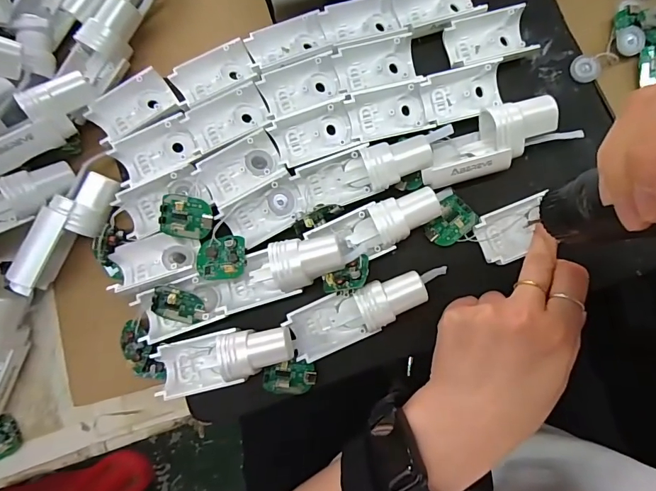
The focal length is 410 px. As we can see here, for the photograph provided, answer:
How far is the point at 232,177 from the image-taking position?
0.30 metres

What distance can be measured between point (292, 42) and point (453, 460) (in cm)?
28.5

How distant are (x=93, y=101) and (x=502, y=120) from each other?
0.28 metres

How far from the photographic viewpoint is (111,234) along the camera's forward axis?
11.37 inches

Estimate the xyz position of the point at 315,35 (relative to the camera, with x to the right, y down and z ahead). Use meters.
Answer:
(-0.008, -0.155, 0.295)

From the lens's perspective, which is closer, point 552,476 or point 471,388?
point 471,388

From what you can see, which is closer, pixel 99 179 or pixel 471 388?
pixel 471 388

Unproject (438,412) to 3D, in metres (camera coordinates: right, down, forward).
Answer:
(0.063, 0.093, 0.236)

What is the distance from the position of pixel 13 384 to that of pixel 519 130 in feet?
1.27

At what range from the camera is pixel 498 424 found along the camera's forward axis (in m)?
0.23

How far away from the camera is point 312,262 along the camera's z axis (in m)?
0.25

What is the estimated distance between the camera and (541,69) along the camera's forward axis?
287mm

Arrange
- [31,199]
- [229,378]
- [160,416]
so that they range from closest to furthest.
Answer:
[229,378] → [31,199] → [160,416]

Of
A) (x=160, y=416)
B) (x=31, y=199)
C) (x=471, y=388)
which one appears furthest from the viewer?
(x=160, y=416)

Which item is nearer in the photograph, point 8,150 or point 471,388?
point 471,388

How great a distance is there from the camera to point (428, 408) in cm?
24.0

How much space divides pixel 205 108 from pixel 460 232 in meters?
0.20

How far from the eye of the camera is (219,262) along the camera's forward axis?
0.28m

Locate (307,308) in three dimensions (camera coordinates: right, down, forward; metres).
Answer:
(-0.013, 0.041, 0.277)

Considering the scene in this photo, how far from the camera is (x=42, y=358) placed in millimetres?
319

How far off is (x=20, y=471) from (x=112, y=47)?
30.7cm

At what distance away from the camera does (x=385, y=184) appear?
0.26m

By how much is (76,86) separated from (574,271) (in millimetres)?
340
